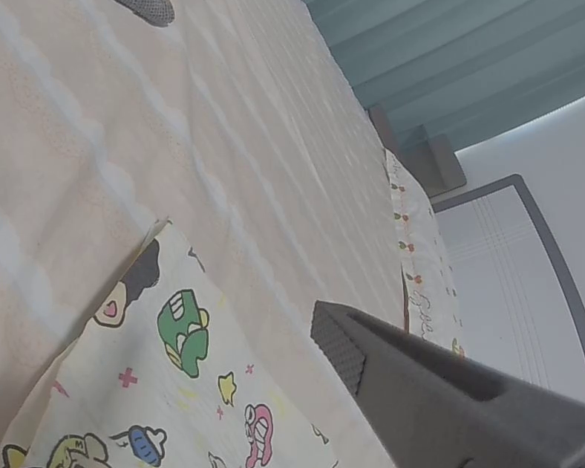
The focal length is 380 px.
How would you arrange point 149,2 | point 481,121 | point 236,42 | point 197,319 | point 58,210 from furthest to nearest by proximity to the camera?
point 481,121, point 236,42, point 149,2, point 197,319, point 58,210

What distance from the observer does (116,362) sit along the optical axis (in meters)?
0.15

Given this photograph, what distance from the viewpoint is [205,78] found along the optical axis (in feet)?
1.04

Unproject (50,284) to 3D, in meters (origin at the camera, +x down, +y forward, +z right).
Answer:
(0.026, 0.144, -0.098)

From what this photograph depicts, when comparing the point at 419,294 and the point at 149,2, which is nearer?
the point at 149,2

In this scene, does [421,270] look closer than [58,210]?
No

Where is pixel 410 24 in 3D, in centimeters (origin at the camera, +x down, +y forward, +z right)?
(-75.5, 140.8, 50.6)

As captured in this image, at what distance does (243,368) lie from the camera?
265 millimetres

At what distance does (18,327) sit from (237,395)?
15.8 cm

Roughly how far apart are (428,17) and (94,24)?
1.52 metres

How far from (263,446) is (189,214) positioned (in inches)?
6.78

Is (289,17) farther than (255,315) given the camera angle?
Yes

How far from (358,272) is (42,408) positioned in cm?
53.6

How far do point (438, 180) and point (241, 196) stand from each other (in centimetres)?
151.8

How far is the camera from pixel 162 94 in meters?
0.25

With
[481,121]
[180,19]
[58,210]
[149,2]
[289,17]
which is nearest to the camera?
[58,210]

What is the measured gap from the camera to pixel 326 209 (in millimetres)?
541

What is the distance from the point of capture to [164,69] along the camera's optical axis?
260mm

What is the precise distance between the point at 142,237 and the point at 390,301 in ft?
2.15

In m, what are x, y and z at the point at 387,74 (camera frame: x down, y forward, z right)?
(-0.618, 1.567, 0.424)

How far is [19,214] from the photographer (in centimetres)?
13.4

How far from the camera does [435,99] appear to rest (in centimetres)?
165.2

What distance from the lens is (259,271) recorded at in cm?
32.2
